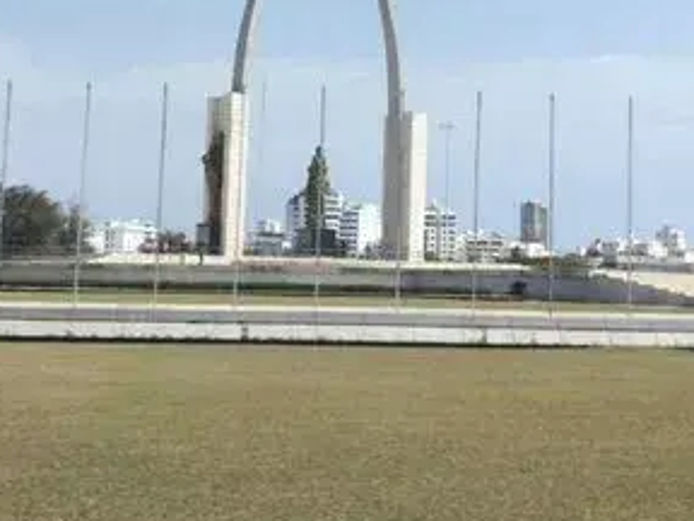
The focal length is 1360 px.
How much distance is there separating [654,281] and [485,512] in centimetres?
4549

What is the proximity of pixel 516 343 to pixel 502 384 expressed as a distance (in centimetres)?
833

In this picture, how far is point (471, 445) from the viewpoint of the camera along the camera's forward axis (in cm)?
1238

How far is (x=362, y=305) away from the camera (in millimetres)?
40101

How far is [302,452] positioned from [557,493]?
2.57m

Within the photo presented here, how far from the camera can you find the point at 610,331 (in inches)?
1101

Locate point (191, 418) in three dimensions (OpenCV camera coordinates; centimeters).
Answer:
(-155, 157, 1381)

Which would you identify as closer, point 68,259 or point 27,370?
point 27,370

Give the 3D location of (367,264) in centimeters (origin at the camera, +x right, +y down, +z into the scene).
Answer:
(92, 14, 6093)

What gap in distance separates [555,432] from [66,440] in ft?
15.3

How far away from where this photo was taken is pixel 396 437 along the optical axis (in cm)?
1277

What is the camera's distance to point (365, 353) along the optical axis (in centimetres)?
2445

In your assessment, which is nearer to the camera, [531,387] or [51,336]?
[531,387]

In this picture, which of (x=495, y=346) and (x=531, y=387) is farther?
(x=495, y=346)

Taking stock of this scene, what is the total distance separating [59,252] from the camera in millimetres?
77334

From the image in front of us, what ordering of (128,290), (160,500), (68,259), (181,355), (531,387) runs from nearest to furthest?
(160,500), (531,387), (181,355), (128,290), (68,259)

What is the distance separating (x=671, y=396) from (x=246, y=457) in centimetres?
780

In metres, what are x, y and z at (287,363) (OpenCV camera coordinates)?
(-0.93, 1.60, 21.68)

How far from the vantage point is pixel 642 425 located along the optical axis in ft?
46.3

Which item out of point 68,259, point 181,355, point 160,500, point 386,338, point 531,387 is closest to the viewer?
point 160,500

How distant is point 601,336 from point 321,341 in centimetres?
573

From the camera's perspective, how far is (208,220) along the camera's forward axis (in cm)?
7458

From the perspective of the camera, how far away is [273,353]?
23.8 metres
